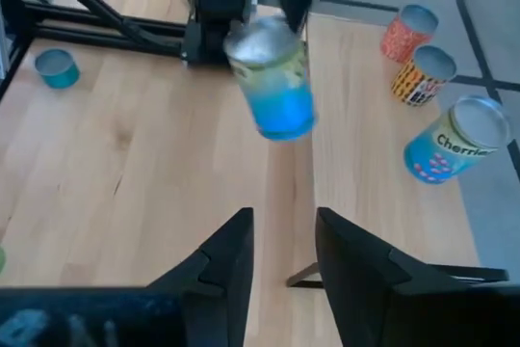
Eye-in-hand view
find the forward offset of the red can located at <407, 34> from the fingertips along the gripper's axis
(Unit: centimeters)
38.9 cm.
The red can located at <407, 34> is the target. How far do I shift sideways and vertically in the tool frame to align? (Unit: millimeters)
Right: 206 mm, then up: 84 mm.
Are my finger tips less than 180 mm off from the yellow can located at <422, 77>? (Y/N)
N.
